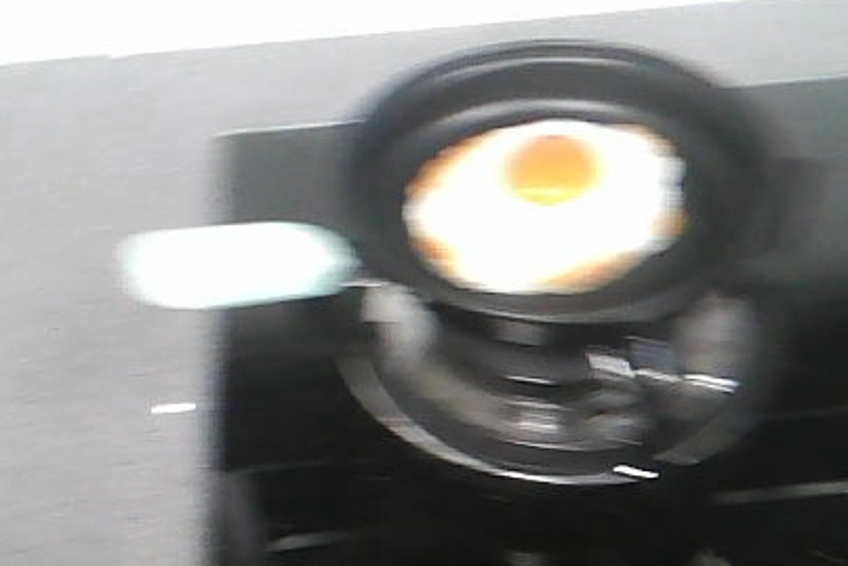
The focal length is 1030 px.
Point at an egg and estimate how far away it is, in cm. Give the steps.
Position in the image: (554, 205)
Edge pixels: (405, 207), (682, 207)
Span in the image = 682 − 405 = 277 px
True span ≈ 10.3 cm
Distance from the camera = focal length × true span / span in the image = 1030 × 10.3 / 277 = 38.3 cm
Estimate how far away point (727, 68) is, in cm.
57.6
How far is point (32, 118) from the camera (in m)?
0.567
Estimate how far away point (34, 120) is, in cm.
56.6
